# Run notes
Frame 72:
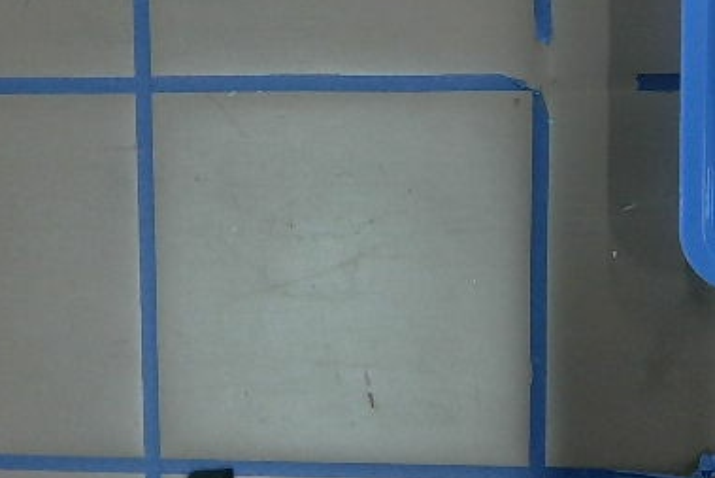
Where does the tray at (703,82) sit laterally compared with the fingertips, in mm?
130 mm right
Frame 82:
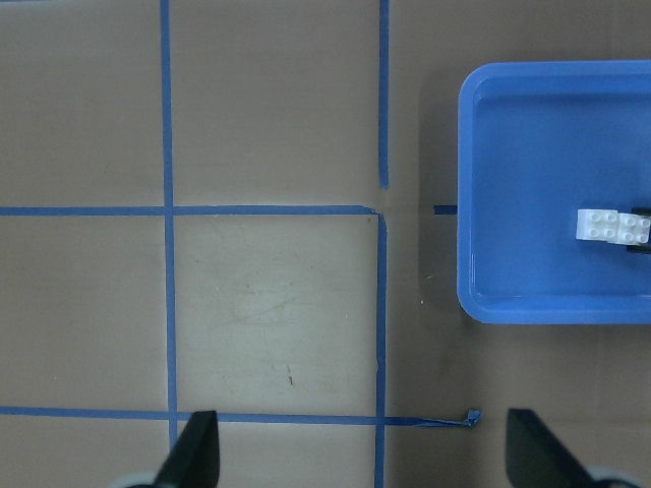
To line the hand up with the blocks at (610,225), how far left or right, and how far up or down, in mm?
278 mm right and 42 mm up
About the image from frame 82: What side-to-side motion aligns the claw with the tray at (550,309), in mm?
217 mm right
